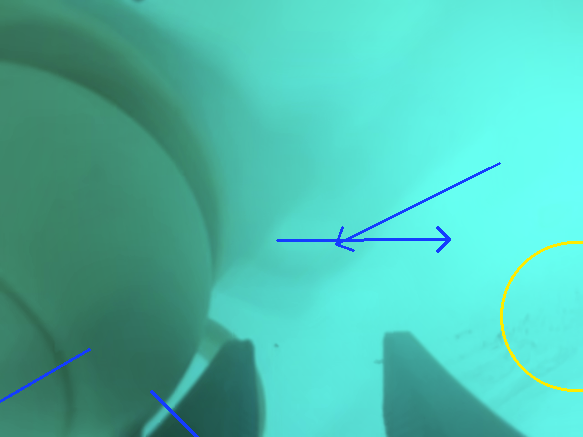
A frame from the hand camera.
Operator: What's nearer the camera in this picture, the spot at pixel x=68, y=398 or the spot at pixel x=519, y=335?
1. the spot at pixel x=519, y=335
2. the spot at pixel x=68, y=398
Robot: 2
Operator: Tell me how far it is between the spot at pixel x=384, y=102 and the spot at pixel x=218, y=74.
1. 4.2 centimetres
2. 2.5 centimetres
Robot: 1
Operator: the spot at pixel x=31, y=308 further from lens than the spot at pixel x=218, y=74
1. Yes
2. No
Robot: 2
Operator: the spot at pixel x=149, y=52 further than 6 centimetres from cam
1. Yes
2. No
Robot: 1
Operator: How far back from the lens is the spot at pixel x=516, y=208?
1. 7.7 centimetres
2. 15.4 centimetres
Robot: 2
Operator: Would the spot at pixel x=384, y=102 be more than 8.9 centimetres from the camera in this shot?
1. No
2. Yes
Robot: 2
